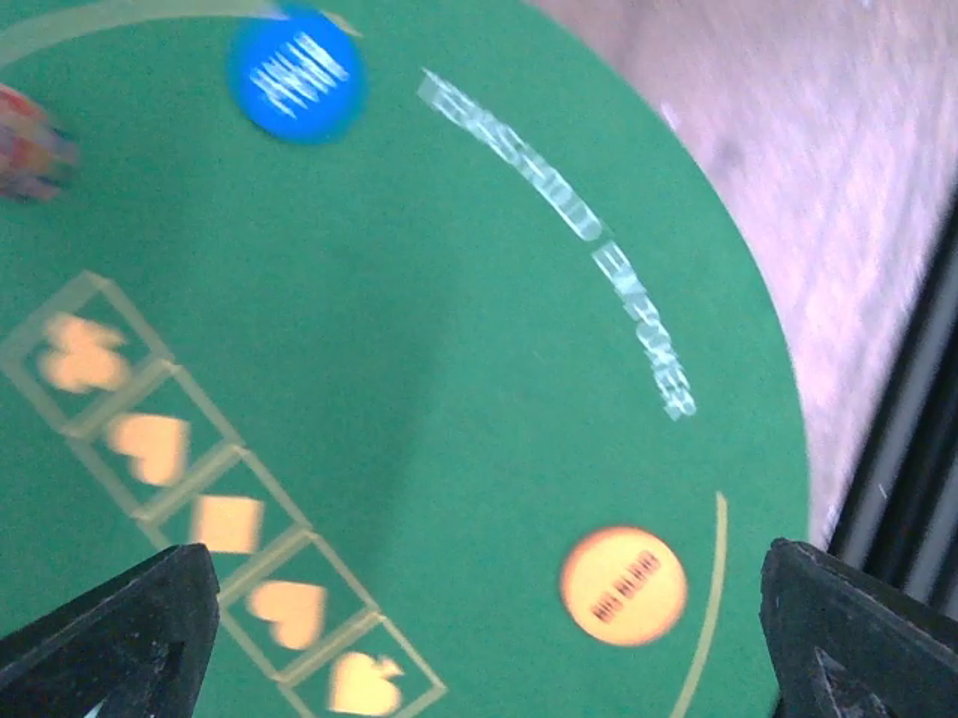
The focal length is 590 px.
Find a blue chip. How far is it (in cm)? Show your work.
Position in the image: (297, 75)
Endpoints: (228, 77), (362, 77)
Apparent size = 362 - 228 = 134 px
True size ≈ 5.3 cm
Depth = focal length · true size / apparent size = 590 · 5.3 / 134 = 23.3 cm
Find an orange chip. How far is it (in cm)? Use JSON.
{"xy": [624, 585], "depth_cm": 23.9}
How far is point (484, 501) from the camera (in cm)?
24.0
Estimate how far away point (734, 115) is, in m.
0.226
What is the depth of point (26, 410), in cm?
24.1
